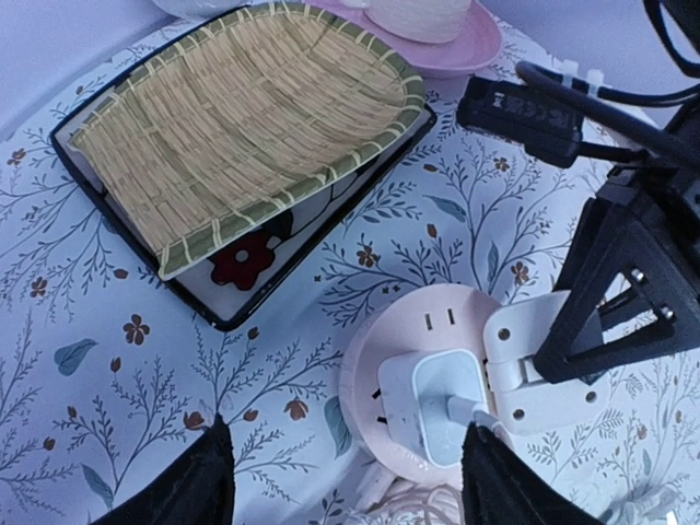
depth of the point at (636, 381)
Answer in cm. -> 21.5
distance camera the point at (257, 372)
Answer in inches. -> 7.4
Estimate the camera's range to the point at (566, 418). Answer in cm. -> 14.7
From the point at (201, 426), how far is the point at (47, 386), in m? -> 0.102
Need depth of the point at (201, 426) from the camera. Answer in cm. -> 17.2
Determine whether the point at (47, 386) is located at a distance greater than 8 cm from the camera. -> yes
